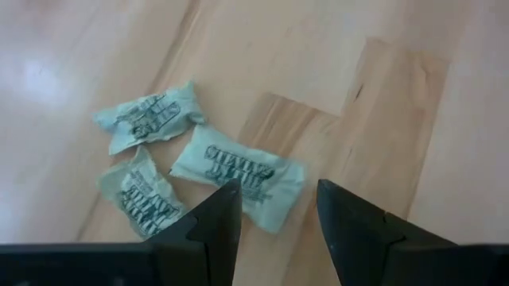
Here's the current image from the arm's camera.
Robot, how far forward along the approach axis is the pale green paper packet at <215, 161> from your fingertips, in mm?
About 18 mm.

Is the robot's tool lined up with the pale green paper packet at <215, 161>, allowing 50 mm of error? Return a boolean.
True

